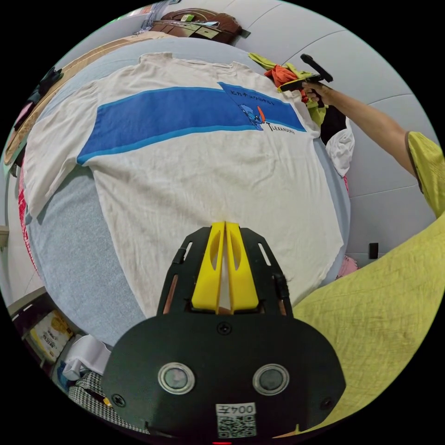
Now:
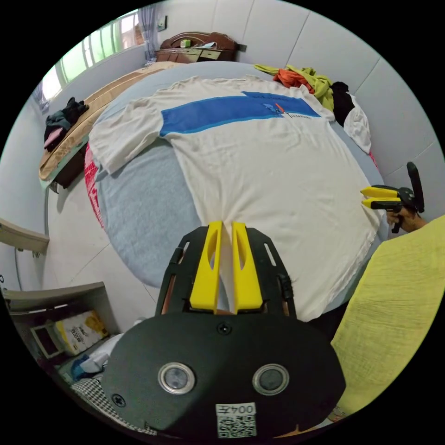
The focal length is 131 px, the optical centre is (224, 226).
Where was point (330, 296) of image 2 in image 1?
hidden
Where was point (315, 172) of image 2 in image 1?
[281, 217]
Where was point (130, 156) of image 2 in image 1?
[50, 192]
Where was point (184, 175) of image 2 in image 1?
[108, 233]
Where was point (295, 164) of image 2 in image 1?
[258, 209]
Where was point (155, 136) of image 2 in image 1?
[72, 162]
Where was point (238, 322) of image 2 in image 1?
on the gripper
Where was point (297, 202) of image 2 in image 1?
hidden
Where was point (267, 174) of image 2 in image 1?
hidden
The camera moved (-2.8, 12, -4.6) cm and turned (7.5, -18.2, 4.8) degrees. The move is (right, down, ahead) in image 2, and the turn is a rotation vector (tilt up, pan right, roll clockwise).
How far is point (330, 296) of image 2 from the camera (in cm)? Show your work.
In image 1: hidden, so can't triangulate
Estimated depth ≈ 18.0 cm
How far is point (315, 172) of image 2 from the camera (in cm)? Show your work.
In image 1: (281, 217)
Lens distortion: too large to triangulate
Estimated depth ≈ 23.9 cm
